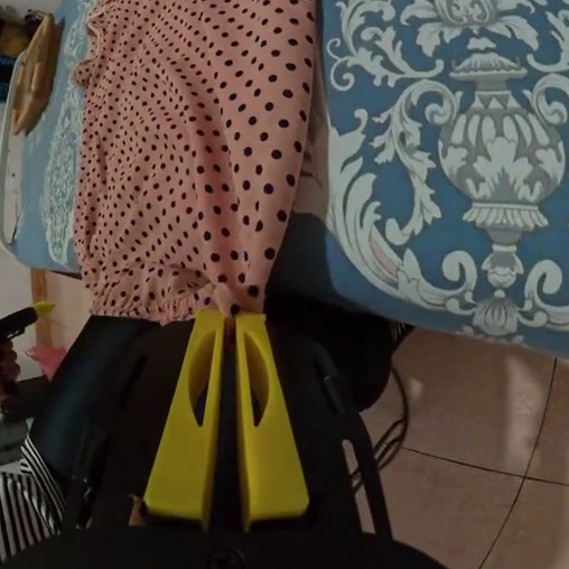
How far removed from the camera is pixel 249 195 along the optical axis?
0.31 metres

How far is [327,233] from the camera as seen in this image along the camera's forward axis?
1.008 ft

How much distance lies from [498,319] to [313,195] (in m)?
0.20

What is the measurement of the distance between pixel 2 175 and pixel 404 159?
169.5 centimetres

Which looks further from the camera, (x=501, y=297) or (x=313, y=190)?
(x=313, y=190)

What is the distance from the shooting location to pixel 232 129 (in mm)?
324

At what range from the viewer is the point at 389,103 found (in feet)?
0.85

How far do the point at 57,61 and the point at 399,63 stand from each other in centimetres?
137.2

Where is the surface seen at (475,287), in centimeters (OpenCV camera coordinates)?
(15.4, -0.1, 23.4)

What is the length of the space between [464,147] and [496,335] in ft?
0.51

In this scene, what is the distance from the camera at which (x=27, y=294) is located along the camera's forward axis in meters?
3.19

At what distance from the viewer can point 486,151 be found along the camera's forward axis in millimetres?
216

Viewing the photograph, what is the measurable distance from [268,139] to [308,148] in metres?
0.04

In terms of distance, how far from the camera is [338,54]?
0.28 m

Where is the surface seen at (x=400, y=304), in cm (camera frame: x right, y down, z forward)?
(10.7, 1.6, 28.5)

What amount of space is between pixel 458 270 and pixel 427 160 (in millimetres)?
92

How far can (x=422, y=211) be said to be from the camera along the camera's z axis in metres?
0.25

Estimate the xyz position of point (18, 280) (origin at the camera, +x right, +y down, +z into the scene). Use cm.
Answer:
(-335.2, -15.2, 308.4)

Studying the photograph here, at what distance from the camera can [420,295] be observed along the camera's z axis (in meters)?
0.27
